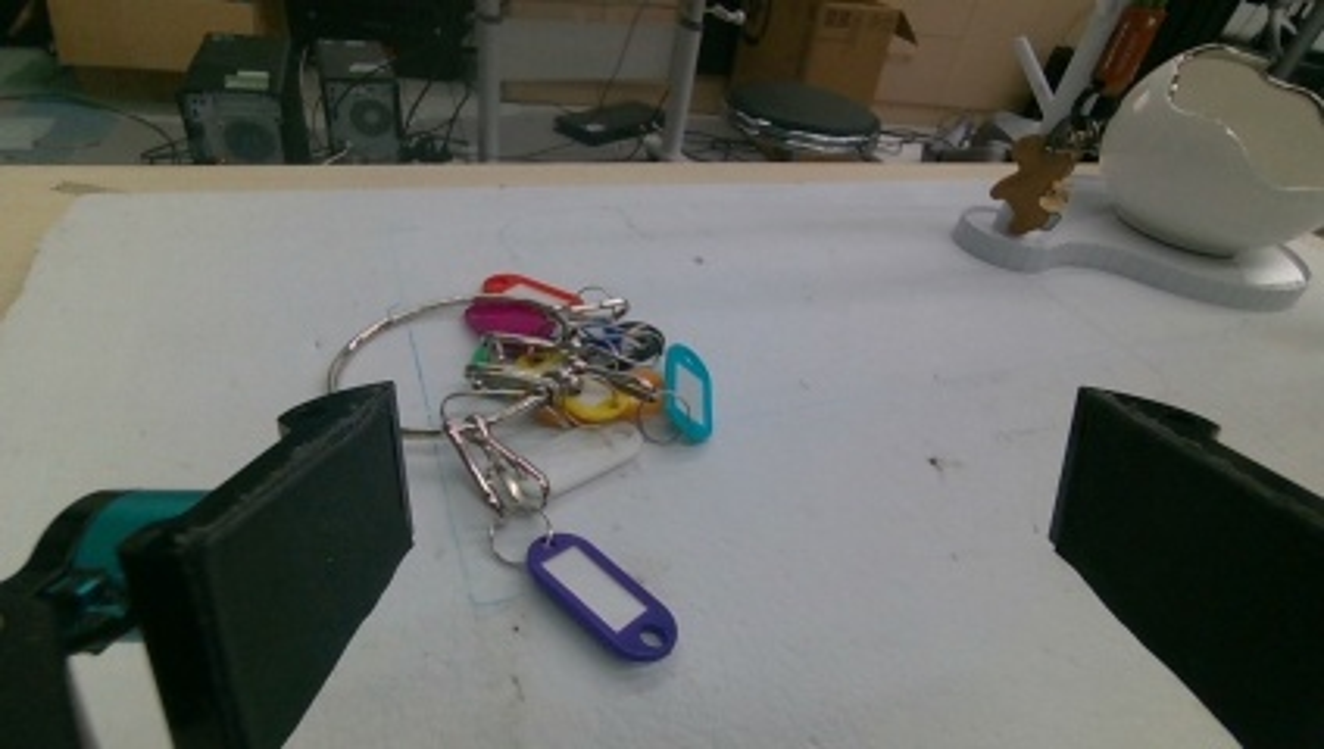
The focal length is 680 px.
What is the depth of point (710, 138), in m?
2.456
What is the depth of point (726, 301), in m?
0.321
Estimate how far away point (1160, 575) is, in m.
0.072
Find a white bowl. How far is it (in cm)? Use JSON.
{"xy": [1210, 151], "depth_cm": 38.4}
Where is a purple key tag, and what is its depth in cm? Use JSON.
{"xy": [582, 578], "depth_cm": 18.6}
